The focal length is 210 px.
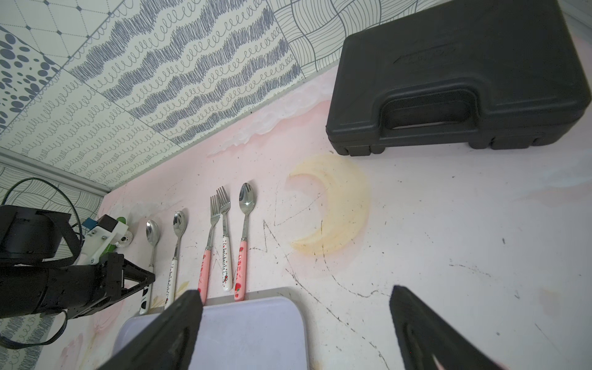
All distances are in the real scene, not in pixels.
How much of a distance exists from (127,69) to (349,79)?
1.543ft

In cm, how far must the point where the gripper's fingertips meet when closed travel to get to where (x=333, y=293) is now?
18.0

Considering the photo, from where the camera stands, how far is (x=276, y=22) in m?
0.398

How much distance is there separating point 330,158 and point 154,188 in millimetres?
504

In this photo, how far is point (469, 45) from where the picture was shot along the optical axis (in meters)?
0.232

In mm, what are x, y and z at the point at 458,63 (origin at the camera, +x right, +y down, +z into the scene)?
(184, -123, 230)

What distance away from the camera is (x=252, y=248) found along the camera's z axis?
33.6 centimetres

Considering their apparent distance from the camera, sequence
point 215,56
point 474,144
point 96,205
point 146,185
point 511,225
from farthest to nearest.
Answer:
point 96,205 → point 146,185 → point 215,56 → point 474,144 → point 511,225

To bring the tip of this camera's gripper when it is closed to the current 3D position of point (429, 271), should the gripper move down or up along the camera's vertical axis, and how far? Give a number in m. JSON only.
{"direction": "down", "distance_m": 0.037}

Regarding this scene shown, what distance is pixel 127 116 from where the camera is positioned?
0.531 meters

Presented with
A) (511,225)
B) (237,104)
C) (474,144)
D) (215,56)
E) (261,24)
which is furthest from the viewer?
(237,104)

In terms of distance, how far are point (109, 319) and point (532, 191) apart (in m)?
0.701

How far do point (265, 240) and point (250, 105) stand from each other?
341 mm

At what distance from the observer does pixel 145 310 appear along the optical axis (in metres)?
0.385

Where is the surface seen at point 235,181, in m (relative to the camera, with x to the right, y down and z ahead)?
(-0.118, -0.001, 0.425)

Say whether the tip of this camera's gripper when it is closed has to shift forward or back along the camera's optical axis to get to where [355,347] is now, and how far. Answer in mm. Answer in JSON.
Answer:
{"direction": "forward", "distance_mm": 124}

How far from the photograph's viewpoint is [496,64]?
0.210 m

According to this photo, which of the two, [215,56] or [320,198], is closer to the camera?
[320,198]

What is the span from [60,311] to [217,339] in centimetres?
22.5

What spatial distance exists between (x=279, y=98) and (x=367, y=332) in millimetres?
429

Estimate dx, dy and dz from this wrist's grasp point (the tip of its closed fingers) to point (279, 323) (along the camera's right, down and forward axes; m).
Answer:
(-0.018, 0.117, 0.168)

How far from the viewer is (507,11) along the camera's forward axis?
22.8cm

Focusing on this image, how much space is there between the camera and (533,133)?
0.654ft

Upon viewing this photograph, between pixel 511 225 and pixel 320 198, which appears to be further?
pixel 320 198

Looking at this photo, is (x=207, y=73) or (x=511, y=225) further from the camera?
(x=207, y=73)

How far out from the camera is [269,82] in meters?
0.488

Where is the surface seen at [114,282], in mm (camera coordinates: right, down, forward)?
(-283, 149, 328)
